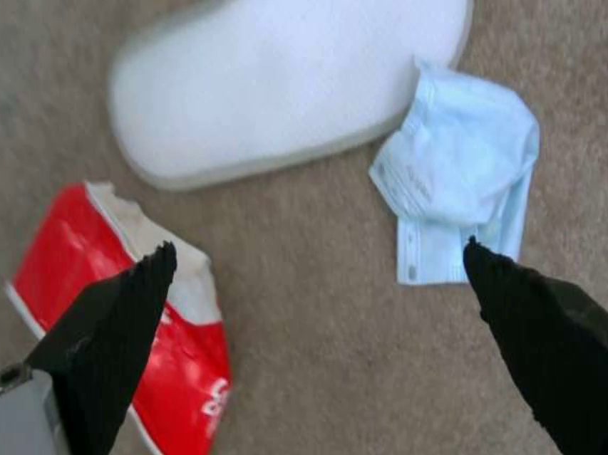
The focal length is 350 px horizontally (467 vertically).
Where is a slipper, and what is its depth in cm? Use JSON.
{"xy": [283, 85], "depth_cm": 24.9}
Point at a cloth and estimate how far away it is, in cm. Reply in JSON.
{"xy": [461, 164], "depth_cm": 23.5}
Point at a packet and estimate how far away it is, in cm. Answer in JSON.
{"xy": [179, 377], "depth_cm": 21.6}
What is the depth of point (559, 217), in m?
0.246
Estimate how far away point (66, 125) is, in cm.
28.1
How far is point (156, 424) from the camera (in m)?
0.221
